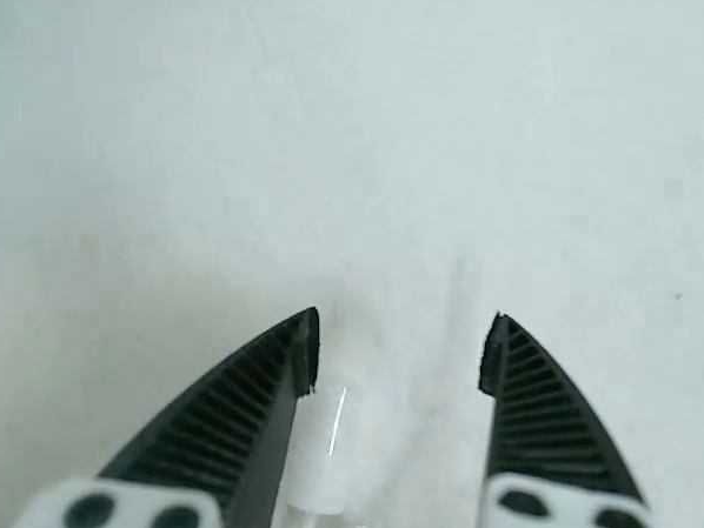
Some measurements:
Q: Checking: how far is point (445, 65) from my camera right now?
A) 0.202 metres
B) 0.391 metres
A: A)
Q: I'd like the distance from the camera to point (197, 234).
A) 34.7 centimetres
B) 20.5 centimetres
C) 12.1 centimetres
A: B)
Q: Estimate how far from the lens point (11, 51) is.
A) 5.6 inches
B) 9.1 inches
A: B)
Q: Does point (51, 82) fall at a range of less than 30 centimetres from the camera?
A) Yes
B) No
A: A)
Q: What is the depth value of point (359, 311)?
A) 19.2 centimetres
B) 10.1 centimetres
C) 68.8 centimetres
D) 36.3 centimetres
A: A)
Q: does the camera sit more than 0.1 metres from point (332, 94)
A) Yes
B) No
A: A)
